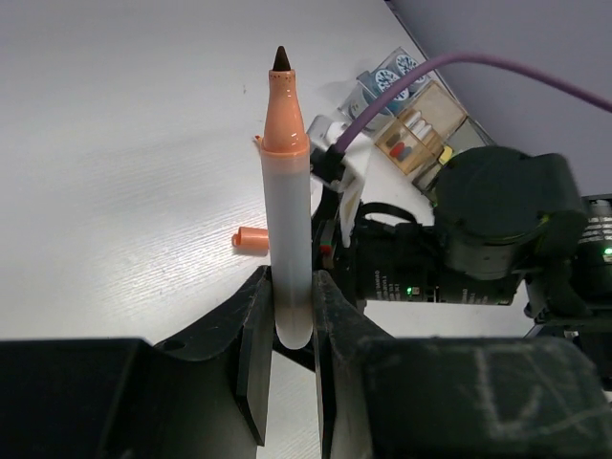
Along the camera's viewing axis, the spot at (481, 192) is 188 millimetres out.
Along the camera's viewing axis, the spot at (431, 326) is 492 millimetres out.
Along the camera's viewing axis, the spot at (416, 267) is 251 millimetres out.
